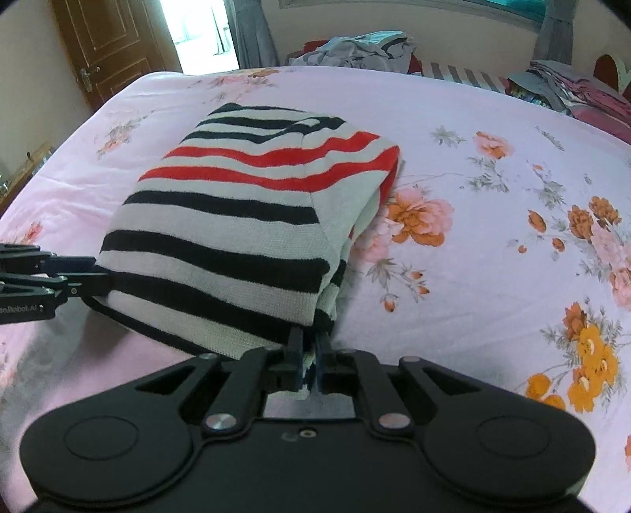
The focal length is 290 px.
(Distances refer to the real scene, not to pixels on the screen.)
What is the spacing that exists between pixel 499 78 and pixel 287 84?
5.114 feet

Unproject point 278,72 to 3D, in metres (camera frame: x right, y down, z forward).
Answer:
(-0.063, -0.387, 0.481)

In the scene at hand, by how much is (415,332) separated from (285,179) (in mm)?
142

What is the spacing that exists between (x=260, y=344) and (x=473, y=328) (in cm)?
13.3

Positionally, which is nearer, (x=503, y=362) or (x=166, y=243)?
(x=503, y=362)

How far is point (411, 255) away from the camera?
0.682ft

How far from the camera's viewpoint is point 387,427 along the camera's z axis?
5.3 cm

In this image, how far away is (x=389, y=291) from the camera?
192 millimetres

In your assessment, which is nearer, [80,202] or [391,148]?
[391,148]

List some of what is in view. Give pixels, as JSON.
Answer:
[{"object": "wooden door", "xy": [106, 43]}]

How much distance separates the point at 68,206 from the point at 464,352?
1.631 ft

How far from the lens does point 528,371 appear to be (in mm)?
144

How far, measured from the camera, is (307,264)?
0.538 ft

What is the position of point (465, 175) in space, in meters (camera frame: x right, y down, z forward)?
(0.158, -0.095, 0.258)

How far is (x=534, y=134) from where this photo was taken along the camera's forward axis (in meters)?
0.30

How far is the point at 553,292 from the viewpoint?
172 millimetres

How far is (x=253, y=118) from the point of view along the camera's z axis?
0.30m

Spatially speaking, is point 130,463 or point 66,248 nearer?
point 130,463
